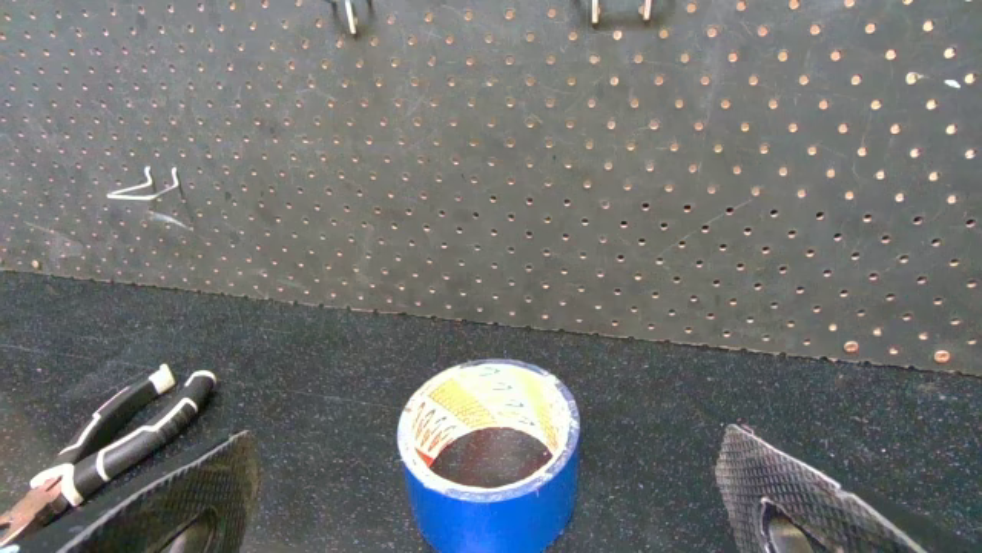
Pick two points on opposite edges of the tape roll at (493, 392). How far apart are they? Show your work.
Physical size ~ 8.2 cm
Edge pixels: (401, 456), (577, 456)
Apparent size = 577 - 401 = 176 px
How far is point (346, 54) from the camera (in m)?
0.335
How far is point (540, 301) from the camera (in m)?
0.380
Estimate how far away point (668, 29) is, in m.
0.282
